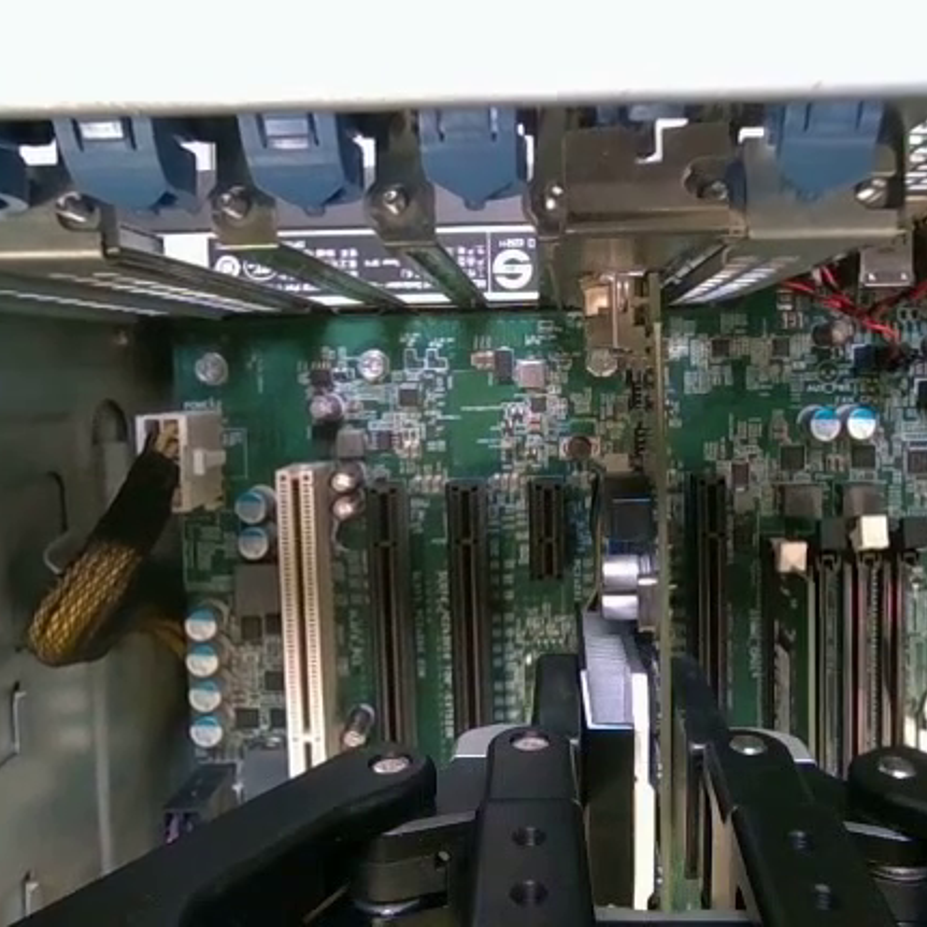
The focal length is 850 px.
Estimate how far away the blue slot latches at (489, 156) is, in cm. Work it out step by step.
True span ≈ 1.2 cm
Edges: (424, 160), (525, 155)
Span in pixels = √((525 − 424)² + (160 − 155)²) = 101 px
Depth = focal length × true span ÷ span in pixels = 850 × 1.2 ÷ 101 = 10.1 cm
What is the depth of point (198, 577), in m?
0.220
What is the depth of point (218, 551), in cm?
21.9
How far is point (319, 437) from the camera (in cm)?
21.9
